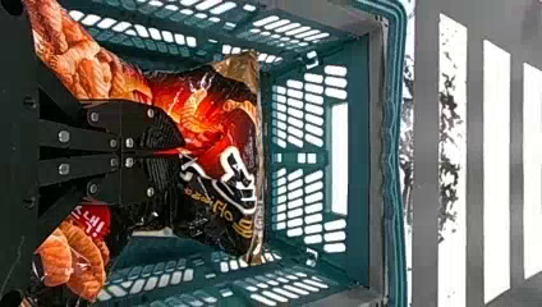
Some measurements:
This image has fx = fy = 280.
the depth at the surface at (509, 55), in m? 2.67 metres.
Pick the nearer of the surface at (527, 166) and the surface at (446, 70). I'd say the surface at (446, 70).
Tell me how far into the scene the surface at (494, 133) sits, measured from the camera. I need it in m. Approximately 2.46 metres.
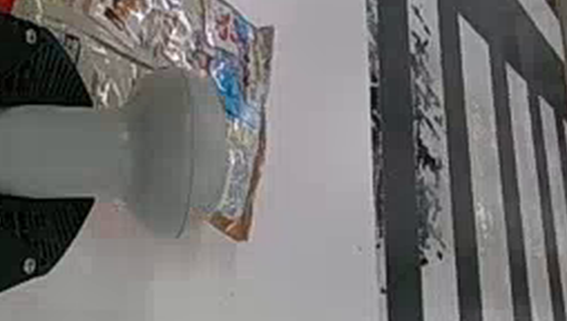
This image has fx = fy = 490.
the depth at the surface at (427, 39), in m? 2.76 metres.
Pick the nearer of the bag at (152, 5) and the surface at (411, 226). I'd say the bag at (152, 5).
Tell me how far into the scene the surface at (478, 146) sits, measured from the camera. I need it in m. Approximately 3.15 metres.
